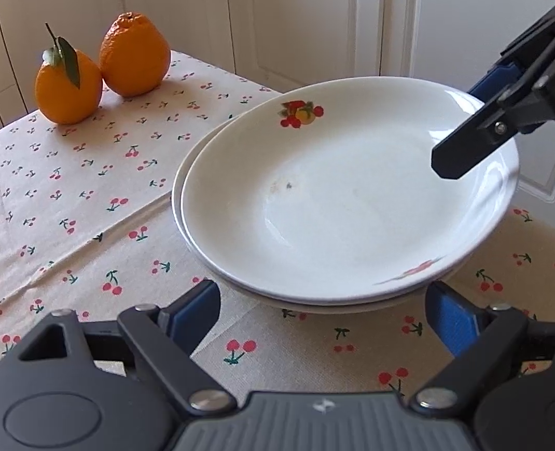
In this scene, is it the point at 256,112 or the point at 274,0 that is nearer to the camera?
the point at 256,112

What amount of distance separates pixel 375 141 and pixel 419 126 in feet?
0.10

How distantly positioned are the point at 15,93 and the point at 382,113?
42.39 inches

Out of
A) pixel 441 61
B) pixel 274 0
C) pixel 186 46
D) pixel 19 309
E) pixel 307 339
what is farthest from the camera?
pixel 186 46

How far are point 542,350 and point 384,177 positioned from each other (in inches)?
5.67

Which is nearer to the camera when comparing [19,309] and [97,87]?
[19,309]

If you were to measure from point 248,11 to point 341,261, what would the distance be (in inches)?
47.84

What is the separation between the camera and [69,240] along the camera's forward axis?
0.809ft

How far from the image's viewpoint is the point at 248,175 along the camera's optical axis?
22.2 centimetres

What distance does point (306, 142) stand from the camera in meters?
0.24

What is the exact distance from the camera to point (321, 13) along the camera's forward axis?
3.024 ft

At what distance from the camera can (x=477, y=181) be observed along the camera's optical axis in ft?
0.57

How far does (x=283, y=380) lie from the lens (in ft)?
0.56

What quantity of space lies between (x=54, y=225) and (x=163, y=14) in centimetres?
105.8

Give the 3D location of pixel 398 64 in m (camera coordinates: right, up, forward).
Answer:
(0.290, 0.391, 0.851)

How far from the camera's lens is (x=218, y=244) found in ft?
0.58

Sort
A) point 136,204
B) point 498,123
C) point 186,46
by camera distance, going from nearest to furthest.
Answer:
point 498,123, point 136,204, point 186,46

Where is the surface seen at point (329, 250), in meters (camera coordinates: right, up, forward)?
(0.024, -0.012, 0.182)

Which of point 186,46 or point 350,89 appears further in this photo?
point 186,46

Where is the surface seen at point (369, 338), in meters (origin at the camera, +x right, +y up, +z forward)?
(0.044, -0.056, 0.181)

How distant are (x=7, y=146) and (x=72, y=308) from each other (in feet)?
0.88

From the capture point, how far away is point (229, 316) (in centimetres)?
19.8

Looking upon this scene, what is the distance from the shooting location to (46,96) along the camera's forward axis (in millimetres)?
330
